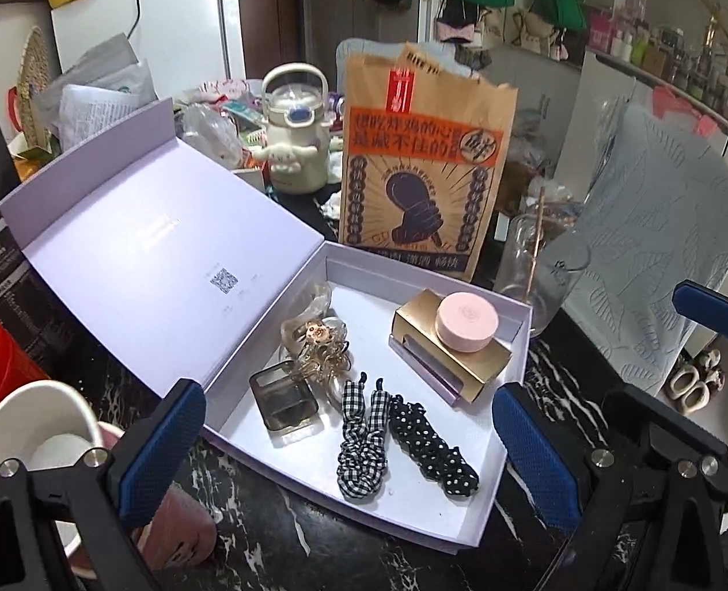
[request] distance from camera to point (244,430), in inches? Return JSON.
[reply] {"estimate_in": 10.8}
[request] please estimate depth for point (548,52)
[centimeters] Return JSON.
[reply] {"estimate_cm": 170.6}
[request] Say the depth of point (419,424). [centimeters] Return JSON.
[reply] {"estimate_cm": 26.6}
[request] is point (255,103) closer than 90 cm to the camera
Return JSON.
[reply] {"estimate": true}
